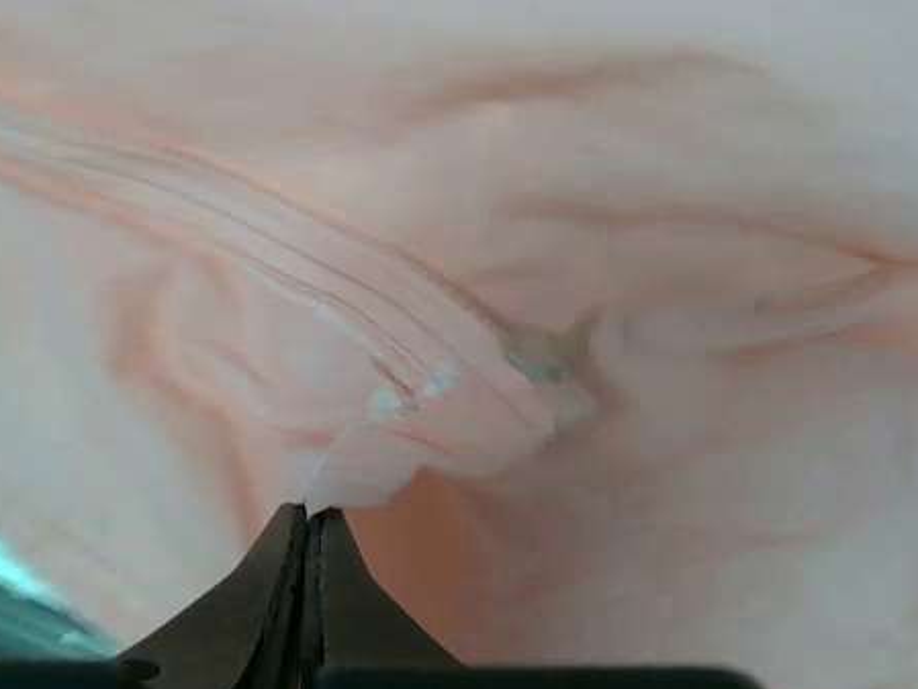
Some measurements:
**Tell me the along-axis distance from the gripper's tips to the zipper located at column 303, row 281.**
Estimated 6 cm.

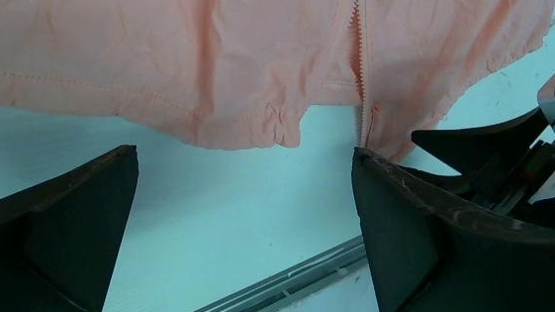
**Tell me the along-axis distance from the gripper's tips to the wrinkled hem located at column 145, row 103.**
Estimated 6 cm.

